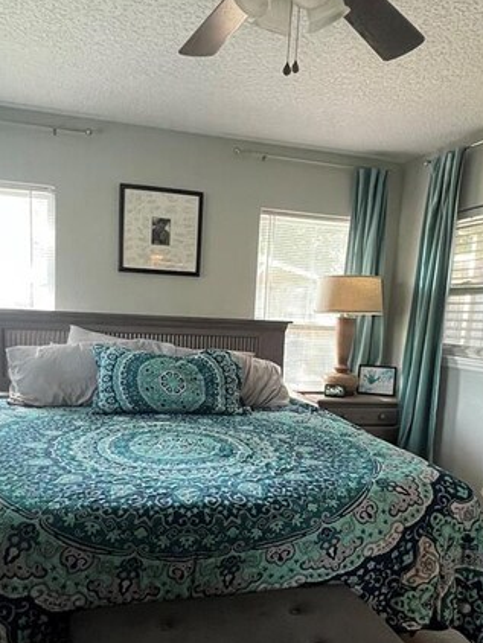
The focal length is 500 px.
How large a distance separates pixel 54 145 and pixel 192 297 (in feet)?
4.29

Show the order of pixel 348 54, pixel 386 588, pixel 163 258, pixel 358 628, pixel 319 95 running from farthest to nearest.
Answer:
pixel 163 258
pixel 319 95
pixel 348 54
pixel 386 588
pixel 358 628

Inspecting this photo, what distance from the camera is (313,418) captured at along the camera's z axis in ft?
8.23

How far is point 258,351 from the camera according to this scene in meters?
3.64

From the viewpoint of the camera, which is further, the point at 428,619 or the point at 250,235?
the point at 250,235

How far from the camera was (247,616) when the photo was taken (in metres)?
1.26

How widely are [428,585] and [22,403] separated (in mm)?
2039

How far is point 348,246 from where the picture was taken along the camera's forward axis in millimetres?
3982

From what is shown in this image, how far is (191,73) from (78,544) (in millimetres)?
2394

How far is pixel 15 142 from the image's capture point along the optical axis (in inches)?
128

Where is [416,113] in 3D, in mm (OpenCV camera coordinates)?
(990, -1151, 3208)

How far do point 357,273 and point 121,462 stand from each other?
107 inches

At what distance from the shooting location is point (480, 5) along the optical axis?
2170 millimetres

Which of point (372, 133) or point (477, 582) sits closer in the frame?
point (477, 582)

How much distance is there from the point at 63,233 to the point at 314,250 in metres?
1.83

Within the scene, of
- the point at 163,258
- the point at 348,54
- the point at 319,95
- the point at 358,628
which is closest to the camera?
the point at 358,628

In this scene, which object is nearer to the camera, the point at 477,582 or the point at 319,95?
the point at 477,582

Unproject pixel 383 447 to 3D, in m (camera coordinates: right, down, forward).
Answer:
(0.57, 0.53, 2.02)

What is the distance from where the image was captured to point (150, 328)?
3379 mm

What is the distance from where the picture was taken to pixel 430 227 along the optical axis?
362 centimetres

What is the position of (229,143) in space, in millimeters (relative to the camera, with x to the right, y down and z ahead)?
(-111, -1173, 3699)

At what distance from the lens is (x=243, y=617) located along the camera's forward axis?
1246 millimetres

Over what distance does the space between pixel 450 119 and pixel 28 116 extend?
8.40 ft
